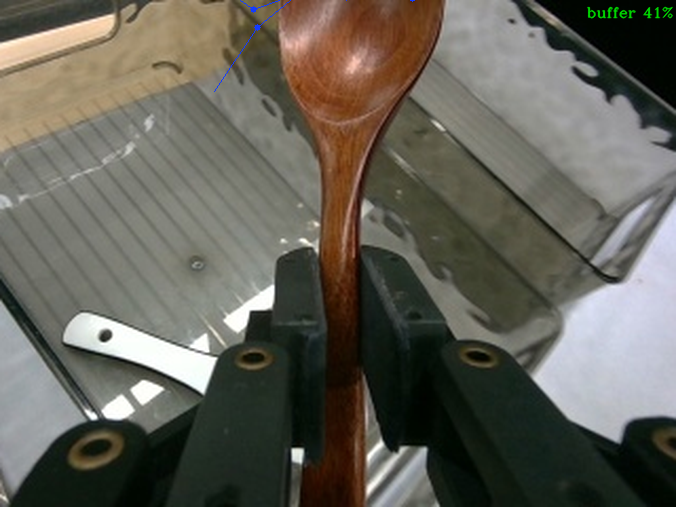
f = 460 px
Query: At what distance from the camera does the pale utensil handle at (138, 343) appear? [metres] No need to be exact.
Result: 0.19
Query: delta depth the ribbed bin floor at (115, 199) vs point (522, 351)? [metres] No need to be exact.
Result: 0.03
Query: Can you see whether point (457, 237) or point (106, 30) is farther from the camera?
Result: point (106, 30)
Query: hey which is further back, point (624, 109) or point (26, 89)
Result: point (624, 109)
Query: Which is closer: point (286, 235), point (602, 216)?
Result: point (286, 235)
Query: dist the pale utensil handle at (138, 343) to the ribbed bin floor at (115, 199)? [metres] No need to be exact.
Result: 0.08
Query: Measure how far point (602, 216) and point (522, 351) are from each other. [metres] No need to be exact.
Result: 0.19
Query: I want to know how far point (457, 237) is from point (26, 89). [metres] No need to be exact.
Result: 0.23
